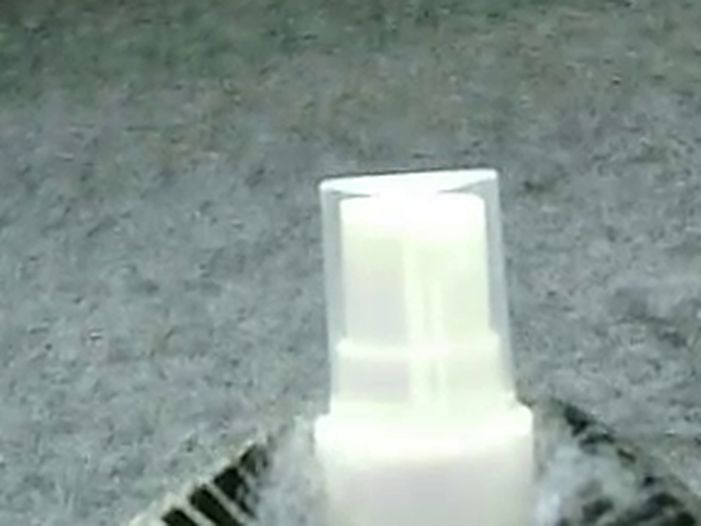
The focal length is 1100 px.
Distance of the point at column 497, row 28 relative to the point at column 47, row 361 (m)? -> roughly 0.164 m
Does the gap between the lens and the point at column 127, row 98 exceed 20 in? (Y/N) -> N
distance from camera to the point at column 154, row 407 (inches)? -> 10.2 in, roughly.
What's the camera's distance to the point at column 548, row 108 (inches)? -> 12.1 in or so.
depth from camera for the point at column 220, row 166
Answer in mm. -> The depth is 309 mm.
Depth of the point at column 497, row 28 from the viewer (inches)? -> 13.1 in from the camera.
